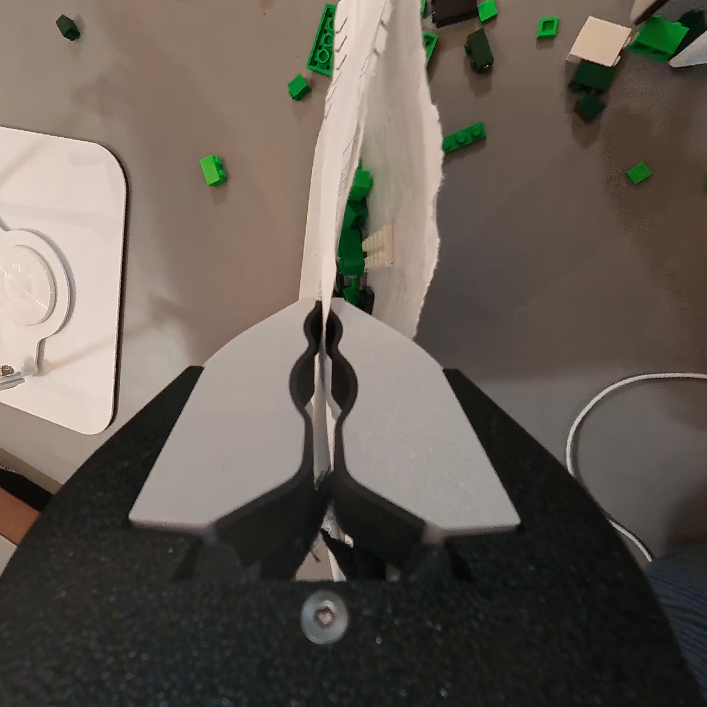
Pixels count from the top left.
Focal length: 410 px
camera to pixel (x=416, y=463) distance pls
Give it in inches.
3.0 inches
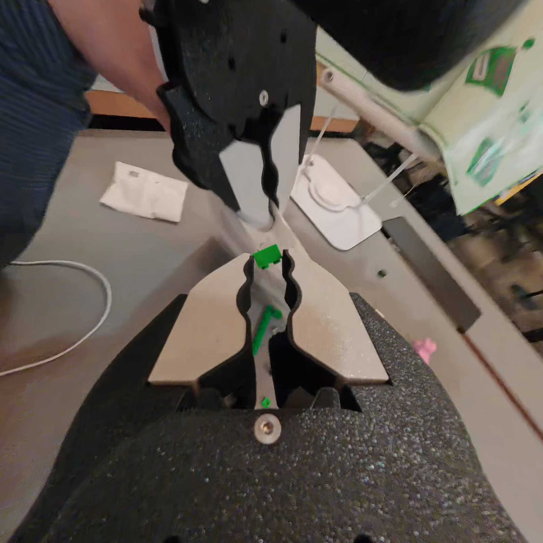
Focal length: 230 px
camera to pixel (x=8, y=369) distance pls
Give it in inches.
7.2 inches
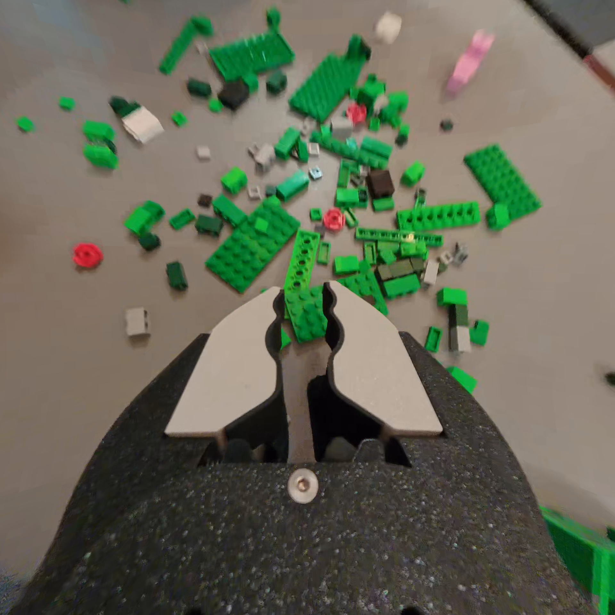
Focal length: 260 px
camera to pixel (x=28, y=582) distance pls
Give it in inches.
5.1 inches
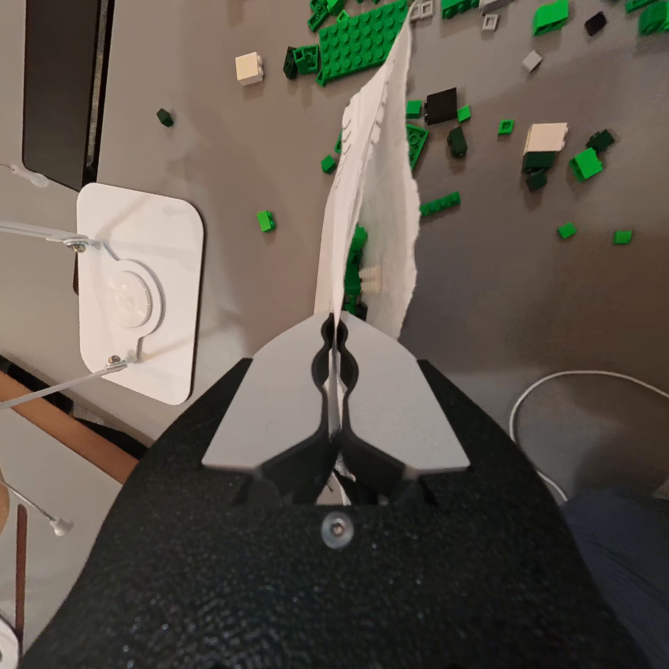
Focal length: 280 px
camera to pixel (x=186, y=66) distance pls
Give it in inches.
9.9 inches
